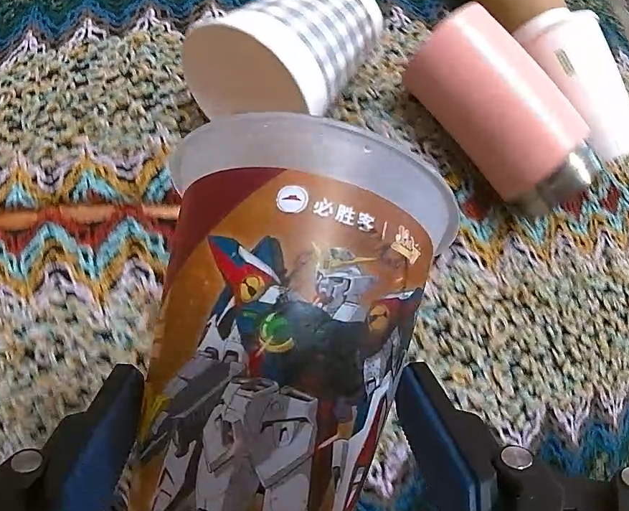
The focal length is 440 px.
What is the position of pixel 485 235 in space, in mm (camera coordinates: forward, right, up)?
(229, 94, 11)

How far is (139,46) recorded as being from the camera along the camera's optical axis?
0.218 metres

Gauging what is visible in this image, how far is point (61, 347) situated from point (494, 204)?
9.34 inches

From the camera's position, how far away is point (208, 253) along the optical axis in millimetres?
96

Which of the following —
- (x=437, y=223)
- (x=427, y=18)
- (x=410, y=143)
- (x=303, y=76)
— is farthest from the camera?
(x=427, y=18)

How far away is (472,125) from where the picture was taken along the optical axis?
202mm

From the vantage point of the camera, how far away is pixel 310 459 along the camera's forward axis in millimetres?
84

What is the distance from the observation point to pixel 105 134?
0.667ft

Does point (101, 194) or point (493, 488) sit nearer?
point (493, 488)

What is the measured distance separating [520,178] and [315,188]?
14.7cm

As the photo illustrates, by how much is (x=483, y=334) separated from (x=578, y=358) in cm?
7.2

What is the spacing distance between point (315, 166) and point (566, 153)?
0.153 m

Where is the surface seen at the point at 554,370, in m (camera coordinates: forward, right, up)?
(0.220, 0.139, -0.065)

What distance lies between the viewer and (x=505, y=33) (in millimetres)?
191

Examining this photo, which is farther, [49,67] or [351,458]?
[49,67]

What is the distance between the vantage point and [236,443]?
0.082 metres

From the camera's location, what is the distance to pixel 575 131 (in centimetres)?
18.3

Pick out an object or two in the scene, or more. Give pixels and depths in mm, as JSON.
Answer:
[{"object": "white cup", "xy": [588, 78], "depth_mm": 203}]
